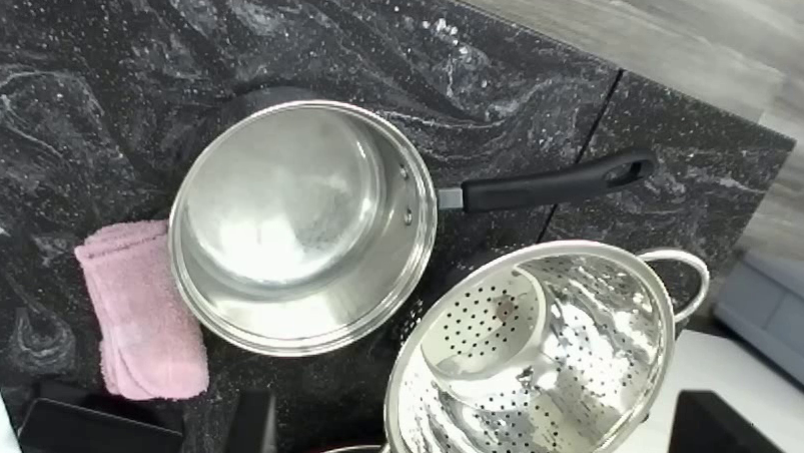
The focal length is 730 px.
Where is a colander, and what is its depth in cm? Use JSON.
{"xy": [566, 412], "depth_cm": 61.2}
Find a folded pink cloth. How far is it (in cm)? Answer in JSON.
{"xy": [147, 317], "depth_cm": 55.3}
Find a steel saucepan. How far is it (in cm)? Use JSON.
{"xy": [300, 221], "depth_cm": 56.9}
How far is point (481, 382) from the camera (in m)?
0.674
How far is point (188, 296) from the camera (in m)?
0.471
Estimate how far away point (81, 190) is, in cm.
51.7
